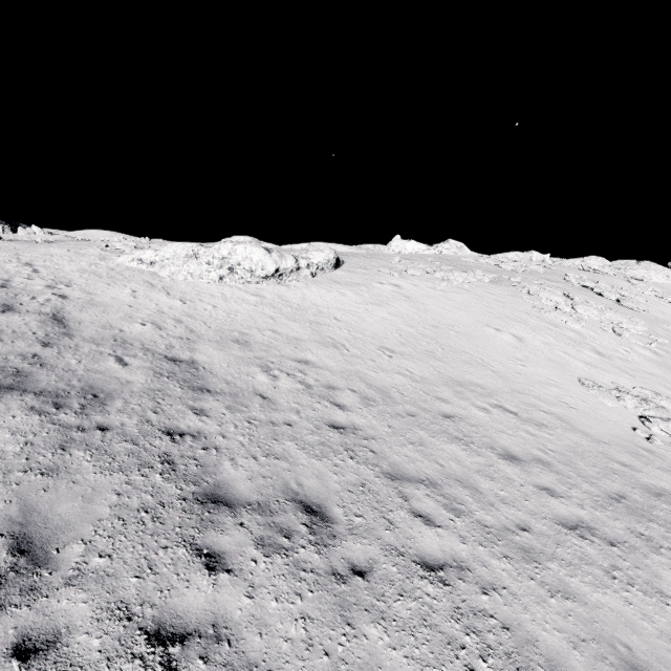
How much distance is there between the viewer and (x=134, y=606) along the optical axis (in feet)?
13.6

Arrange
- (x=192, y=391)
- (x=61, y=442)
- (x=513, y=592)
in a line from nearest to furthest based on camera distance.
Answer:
(x=513, y=592) → (x=61, y=442) → (x=192, y=391)

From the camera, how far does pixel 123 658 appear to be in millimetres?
3660

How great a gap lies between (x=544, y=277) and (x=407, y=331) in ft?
74.6

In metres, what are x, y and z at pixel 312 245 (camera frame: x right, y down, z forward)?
(-2.44, -9.69, 36.28)

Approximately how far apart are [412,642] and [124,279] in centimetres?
2170

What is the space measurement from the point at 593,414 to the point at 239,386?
13.7 m

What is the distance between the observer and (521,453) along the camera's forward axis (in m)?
10.0

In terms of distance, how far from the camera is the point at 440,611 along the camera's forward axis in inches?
201

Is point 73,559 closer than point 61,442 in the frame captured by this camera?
Yes

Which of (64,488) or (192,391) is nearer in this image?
(64,488)

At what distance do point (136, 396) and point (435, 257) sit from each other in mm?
33993

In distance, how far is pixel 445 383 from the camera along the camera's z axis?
13531 millimetres

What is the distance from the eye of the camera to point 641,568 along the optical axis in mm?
6945

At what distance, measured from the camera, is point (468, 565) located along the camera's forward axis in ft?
19.7

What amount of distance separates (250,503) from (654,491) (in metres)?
11.4

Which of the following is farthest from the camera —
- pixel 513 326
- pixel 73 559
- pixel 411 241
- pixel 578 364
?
pixel 411 241

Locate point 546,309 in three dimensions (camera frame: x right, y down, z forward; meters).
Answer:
(14.74, -1.79, 23.41)

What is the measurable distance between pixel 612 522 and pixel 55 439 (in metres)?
12.5

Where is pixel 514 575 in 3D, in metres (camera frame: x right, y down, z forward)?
(3.22, 4.32, 6.05)

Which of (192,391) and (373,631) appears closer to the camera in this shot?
(373,631)

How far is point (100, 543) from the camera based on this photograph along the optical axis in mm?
4781

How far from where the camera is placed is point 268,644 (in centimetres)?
414
